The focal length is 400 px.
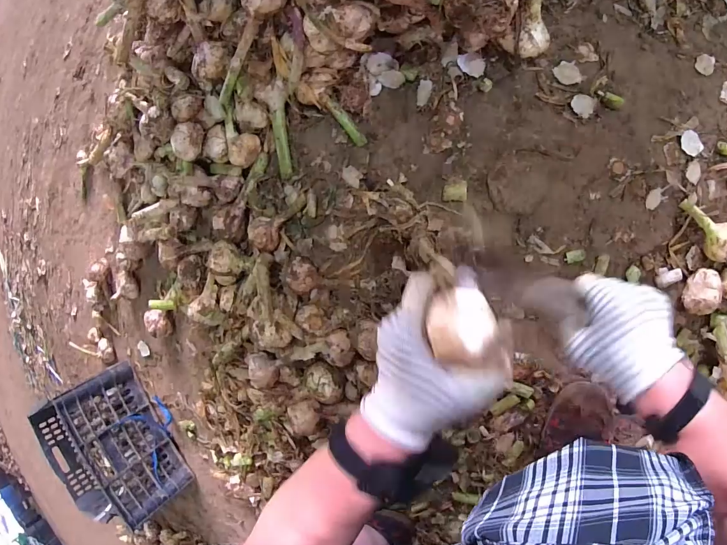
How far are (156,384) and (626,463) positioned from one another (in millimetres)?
811

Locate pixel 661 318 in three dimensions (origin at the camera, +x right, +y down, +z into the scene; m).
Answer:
(0.243, 0.043, 0.258)

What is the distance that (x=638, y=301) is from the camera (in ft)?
0.82

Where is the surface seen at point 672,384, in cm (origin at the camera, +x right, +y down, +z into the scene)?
(23.8, 9.6, 23.3)

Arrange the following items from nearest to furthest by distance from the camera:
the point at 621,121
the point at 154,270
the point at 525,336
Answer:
the point at 621,121 < the point at 525,336 < the point at 154,270

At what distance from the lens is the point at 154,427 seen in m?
0.72

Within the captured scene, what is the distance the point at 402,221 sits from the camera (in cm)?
42.8

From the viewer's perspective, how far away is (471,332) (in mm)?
234

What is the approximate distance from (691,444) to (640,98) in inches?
14.25

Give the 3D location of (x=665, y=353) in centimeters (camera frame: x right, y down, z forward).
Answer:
(24.3, 7.3, 24.9)

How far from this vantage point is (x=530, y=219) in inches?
15.69

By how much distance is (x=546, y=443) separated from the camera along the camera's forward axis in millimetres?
407

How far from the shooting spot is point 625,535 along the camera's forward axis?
0.12 m

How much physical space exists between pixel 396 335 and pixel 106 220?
0.74 meters

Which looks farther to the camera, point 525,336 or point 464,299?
point 525,336

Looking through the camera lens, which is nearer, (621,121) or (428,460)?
(428,460)

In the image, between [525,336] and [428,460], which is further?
[525,336]

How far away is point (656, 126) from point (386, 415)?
410 millimetres

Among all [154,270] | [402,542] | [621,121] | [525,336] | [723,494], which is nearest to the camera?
[723,494]

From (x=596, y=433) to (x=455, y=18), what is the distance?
0.48 meters

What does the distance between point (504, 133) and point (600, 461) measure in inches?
13.31

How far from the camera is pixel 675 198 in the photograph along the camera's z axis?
324 millimetres

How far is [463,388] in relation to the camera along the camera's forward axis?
23.5cm
